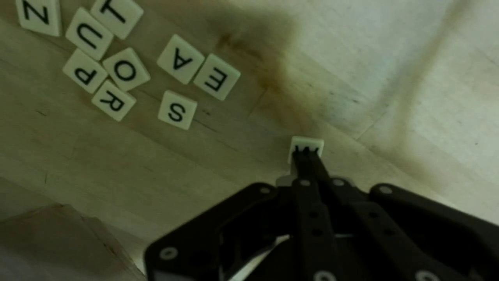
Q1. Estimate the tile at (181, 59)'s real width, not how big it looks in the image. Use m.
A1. 0.02 metres

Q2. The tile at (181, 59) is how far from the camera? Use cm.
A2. 15 centimetres

